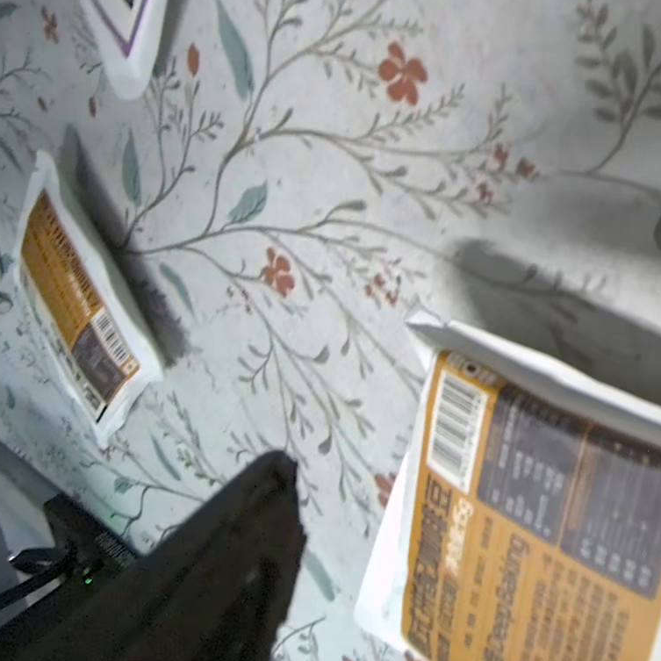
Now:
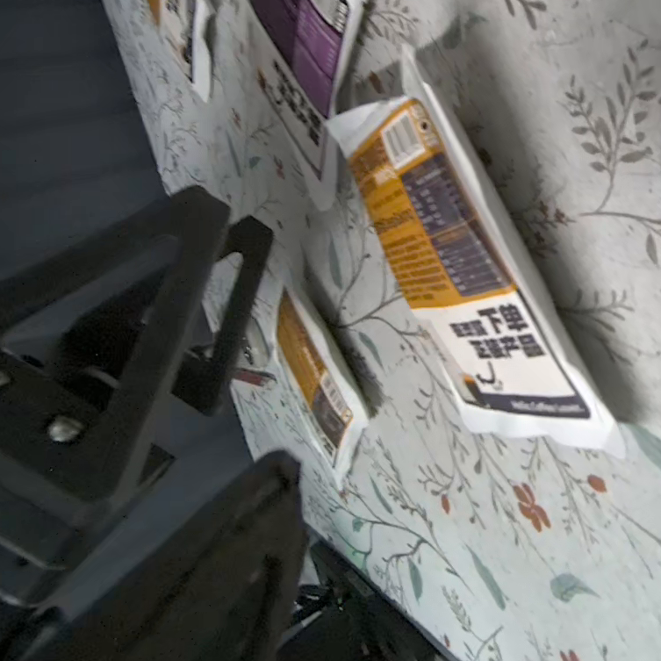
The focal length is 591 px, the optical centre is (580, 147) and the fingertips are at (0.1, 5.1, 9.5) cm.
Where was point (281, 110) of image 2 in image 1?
out of view
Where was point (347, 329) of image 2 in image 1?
[140, 257]
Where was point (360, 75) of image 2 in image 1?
out of view
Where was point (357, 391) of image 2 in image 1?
[148, 337]
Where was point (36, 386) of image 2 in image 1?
out of view
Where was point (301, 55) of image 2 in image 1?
out of view
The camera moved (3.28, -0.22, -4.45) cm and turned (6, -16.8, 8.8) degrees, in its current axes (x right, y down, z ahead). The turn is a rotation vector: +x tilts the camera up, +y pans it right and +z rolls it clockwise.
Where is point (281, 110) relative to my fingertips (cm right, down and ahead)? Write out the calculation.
In image 1: out of view, so can't triangulate
Depth ≈ 27.2 cm
Right of the camera = (x - centre x) · depth / focal length = (281 - 580) · 27.2 / 591 = -13.8 cm
Down from the camera = (y - centre y) · depth / focal length = (110 - 147) · 27.2 / 591 = -1.7 cm
Offset = (right, down, depth) - fingertips = (-13.8, -1.7, 27.2) - (0.1, 5.1, 9.5) = (-13.9, -6.8, 17.7) cm
Would the fingertips close on that exact spot? no
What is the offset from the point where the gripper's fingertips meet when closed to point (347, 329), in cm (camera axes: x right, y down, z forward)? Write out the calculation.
In image 1: (140, 257)
Lens distortion: small
With the camera's turn undone = (140, 257) rotated by (-6, 16.8, -8.8) degrees = (381, 348)
Disparity in x = 381 - 347 = 34 px
Pixels from centre = 381 - 580 = -199 px
Depth = (focal length · move right - pixels from centre · move ahead) / disparity = (591 · 3.28 - (-199) · (-4.45)) / 34 = (1938.48 - 885.55) / 34 = 1052.93 / 34 = 31.0 cm
Right of the camera ≈ -12.2 cm
Down from the camera ≈ 8.9 cm
Offset = (right, down, depth) - fingertips = (-12.2, 8.9, 31.0) - (0.1, 5.1, 9.5) = (-12.3, 3.8, 21.5) cm
Would the fingertips close on that exact spot? no
